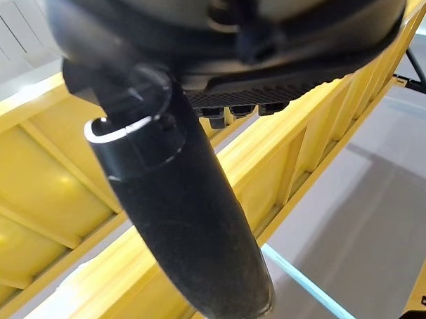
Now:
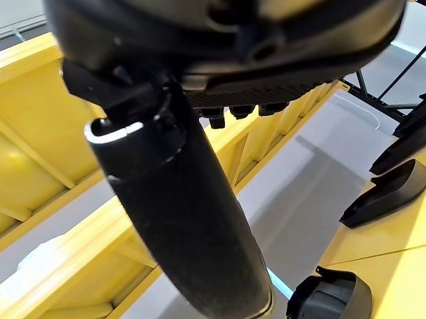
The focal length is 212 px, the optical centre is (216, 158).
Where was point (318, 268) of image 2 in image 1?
[424, 299]
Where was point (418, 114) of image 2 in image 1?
out of view
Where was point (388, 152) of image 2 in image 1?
out of view
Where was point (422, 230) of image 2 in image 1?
out of view
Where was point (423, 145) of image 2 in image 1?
out of view
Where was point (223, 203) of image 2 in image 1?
on the gripper
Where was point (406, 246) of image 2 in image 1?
out of view
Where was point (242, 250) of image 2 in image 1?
on the gripper
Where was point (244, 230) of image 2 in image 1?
on the gripper
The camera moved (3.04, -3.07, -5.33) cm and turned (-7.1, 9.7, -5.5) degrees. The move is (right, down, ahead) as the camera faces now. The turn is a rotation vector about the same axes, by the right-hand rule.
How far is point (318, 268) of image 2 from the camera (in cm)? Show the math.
Same point in image 1: (424, 299)
Lens distortion: too large to triangulate
Estimated depth: about 49.0 cm
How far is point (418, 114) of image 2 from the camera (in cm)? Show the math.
Same point in image 1: out of view, so can't triangulate
Estimated depth: about 78.0 cm
